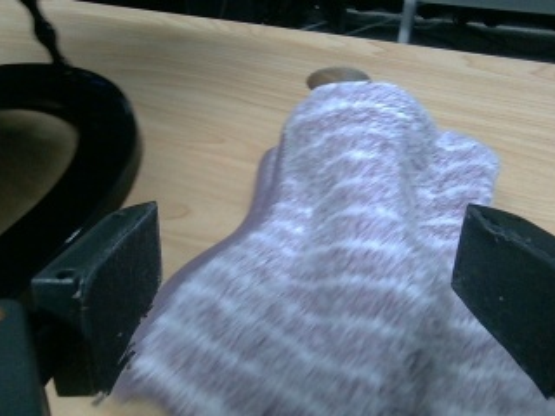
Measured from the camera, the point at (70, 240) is 18.4 cm away.
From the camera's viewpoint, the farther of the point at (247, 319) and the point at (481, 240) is the point at (247, 319).
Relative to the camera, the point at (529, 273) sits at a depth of 7.2 cm.
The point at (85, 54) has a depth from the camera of 36.4 cm.
